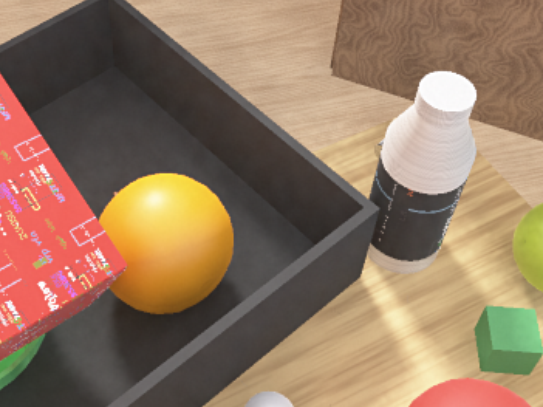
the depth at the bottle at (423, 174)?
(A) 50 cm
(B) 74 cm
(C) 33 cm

(A)

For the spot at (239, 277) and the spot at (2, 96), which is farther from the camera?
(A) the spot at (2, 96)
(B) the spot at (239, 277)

(B)

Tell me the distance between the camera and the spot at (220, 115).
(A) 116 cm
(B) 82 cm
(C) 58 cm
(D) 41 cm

(C)

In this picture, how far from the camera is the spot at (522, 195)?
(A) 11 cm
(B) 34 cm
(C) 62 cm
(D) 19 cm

(C)

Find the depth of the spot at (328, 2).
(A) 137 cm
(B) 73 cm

(B)

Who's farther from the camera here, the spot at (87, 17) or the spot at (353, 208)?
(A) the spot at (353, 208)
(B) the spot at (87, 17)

(B)

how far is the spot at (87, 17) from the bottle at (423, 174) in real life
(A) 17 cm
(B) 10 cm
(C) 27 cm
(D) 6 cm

(C)

